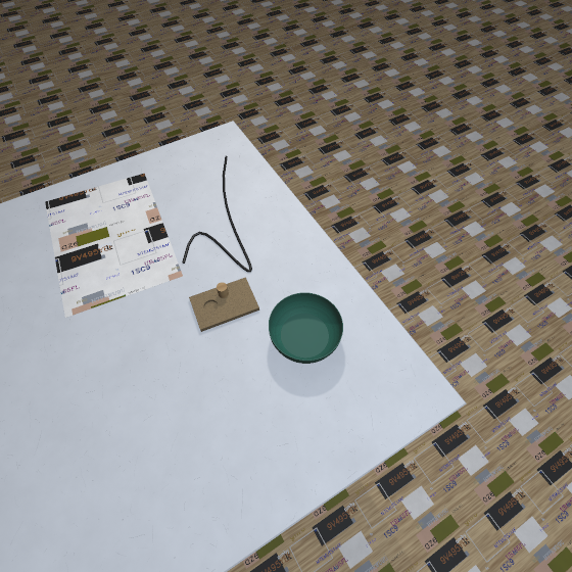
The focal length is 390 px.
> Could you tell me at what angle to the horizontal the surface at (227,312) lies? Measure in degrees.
1
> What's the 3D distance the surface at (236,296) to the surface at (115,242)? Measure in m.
0.275
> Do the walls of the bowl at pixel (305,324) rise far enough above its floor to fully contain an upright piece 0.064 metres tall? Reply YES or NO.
NO
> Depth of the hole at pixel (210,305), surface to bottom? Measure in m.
0.006
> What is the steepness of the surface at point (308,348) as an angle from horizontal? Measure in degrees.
0
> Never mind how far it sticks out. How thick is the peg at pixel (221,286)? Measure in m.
0.018
